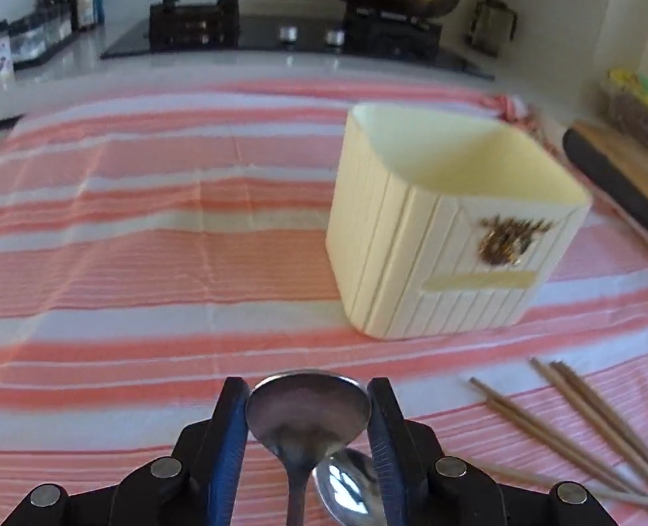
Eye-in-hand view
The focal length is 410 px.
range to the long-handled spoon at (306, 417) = 10.4 centimeters
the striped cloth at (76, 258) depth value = 30.1 centimeters
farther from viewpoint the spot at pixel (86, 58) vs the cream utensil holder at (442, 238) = the spot at pixel (86, 58)
